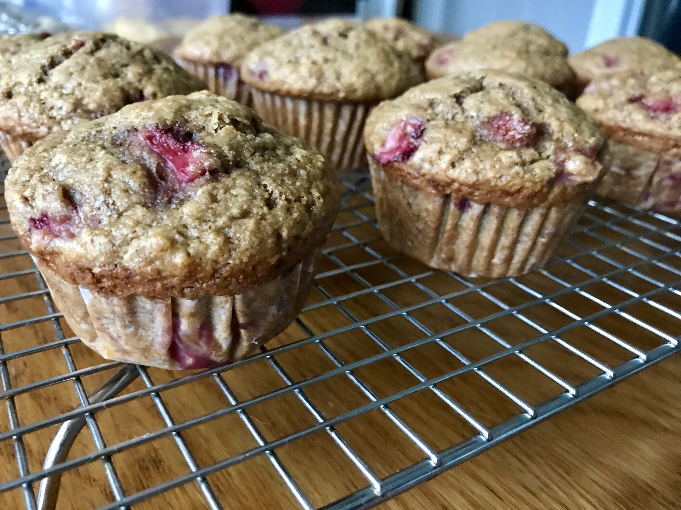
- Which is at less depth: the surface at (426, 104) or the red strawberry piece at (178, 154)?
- I'd say the red strawberry piece at (178, 154).
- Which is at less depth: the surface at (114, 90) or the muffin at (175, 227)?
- I'd say the muffin at (175, 227).
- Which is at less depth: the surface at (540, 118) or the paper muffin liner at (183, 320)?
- I'd say the paper muffin liner at (183, 320).
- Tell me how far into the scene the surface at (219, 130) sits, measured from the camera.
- The camera is 18.4 centimeters from the surface at (219, 130).
